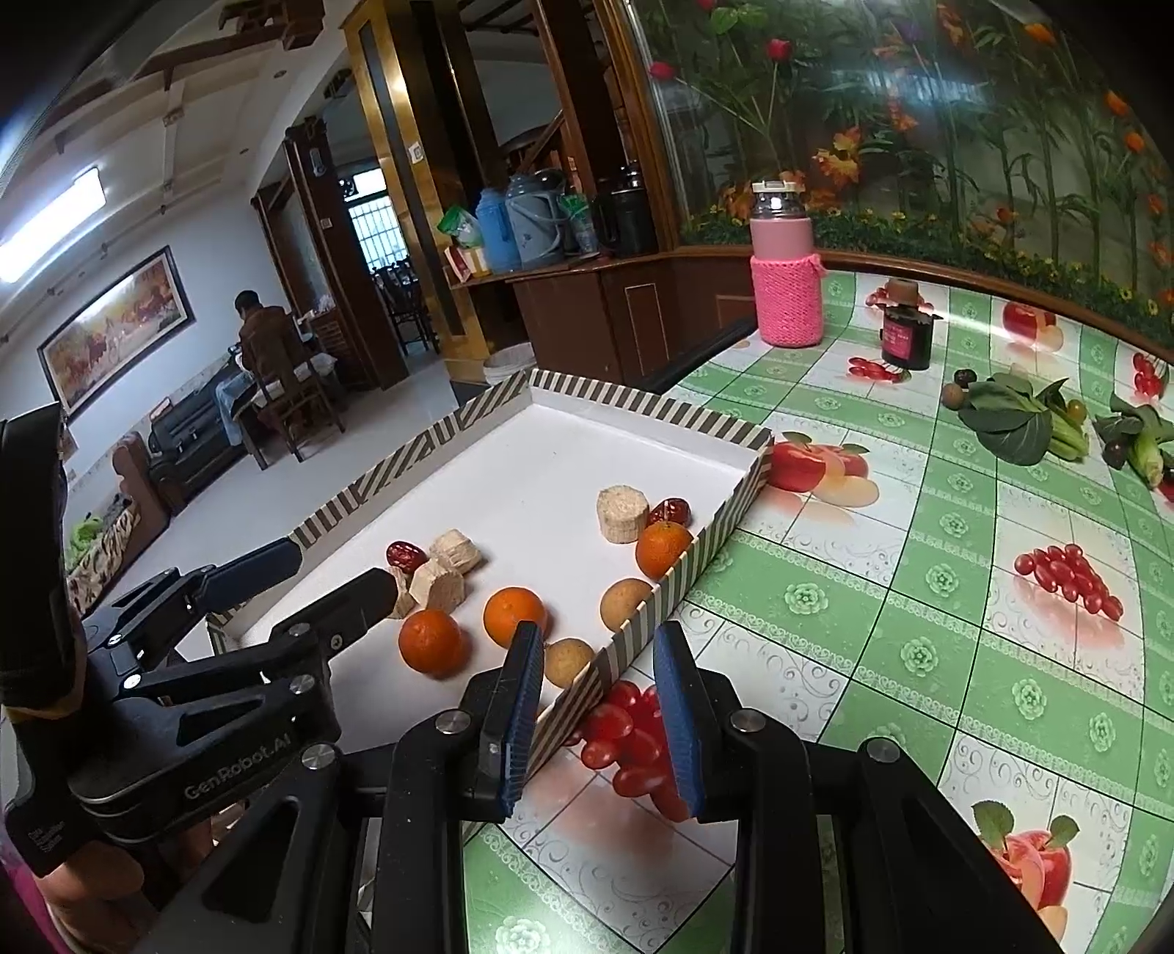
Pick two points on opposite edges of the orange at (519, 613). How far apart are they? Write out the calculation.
Physical span ~ 3.1 cm
Opposite edges: (483, 624), (545, 607)
Span in the image = sqrt((545 - 483)**2 + (624 - 607)**2) = 64 px
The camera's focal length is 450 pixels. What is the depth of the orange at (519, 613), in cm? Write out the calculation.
Depth = focal length * physical span / span in the image = 450 * 3.1 / 64 = 21.8 cm
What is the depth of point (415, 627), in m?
0.205
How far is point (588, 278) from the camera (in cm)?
131.4
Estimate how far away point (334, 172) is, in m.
2.314
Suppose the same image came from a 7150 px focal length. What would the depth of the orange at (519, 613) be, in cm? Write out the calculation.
Depth = focal length * physical span / span in the image = 7150 * 3.1 / 64 = 346.3 cm
